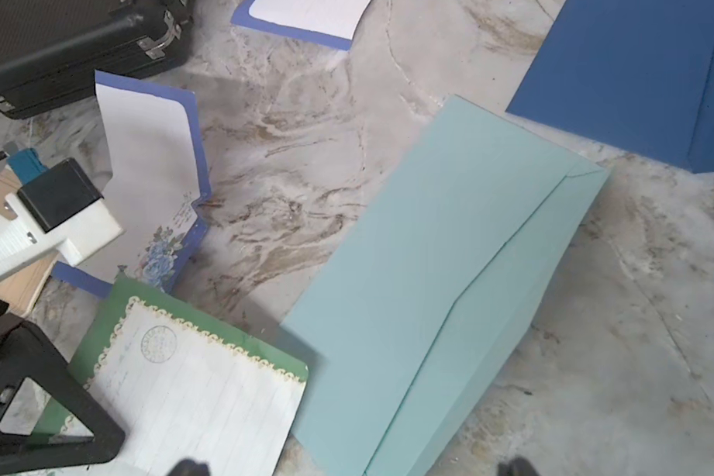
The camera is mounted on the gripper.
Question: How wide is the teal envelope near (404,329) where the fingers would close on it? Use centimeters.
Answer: Close to 11.7 cm.

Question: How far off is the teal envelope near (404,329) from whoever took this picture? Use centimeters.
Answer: 29.9 cm.

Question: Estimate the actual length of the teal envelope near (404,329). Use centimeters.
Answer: It's about 21.9 cm long.

